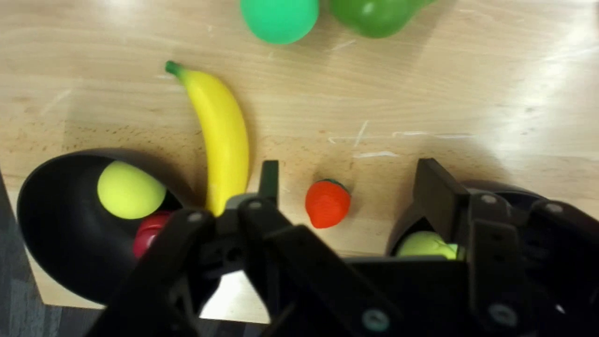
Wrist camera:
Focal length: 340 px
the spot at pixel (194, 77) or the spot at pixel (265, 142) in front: The spot at pixel (194, 77).
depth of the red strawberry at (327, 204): 32 cm.
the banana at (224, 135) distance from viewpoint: 31 cm.
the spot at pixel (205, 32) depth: 32 cm.
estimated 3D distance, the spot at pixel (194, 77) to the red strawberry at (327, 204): 16 cm.
